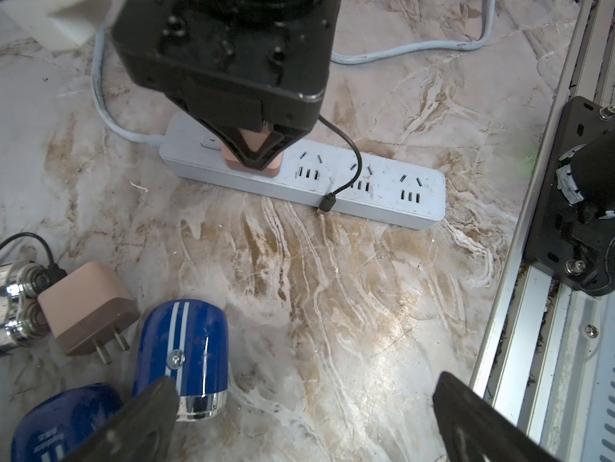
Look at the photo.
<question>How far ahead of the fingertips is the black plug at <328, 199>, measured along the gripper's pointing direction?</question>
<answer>about 13.3 centimetres</answer>
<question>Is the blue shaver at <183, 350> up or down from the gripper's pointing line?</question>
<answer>down</answer>
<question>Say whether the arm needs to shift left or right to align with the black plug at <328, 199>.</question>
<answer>right</answer>
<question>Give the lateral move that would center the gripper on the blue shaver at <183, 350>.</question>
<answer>left: 7.5 centimetres</answer>
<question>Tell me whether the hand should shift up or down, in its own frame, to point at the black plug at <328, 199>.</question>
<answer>up</answer>
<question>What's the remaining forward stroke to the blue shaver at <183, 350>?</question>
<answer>about 5.2 centimetres</answer>
